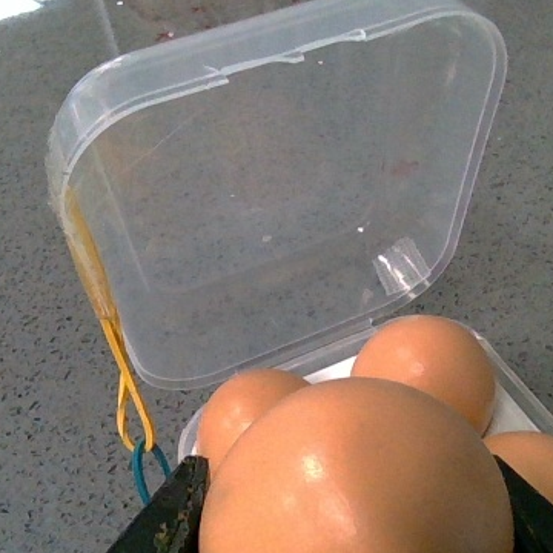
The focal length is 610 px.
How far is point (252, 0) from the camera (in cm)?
52.2
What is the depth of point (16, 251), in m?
0.312
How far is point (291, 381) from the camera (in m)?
0.164
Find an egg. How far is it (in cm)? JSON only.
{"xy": [357, 532], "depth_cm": 6.9}
